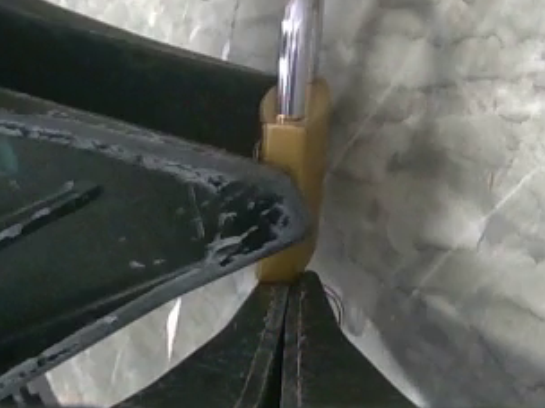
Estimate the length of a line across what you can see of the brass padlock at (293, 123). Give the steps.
Physical span ~ 1.1 cm
Edges: (262, 123), (326, 123)
Apparent span = 326 - 262 = 64 px
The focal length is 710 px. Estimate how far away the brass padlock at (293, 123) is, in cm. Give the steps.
Distance = focal length * physical span / apparent span = 710 * 1.1 / 64 = 12.2 cm
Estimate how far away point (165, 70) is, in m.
0.150
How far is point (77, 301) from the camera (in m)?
0.127
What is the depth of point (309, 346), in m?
0.099
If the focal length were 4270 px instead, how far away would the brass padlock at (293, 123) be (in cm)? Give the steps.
Distance = focal length * physical span / apparent span = 4270 * 1.1 / 64 = 73.4 cm
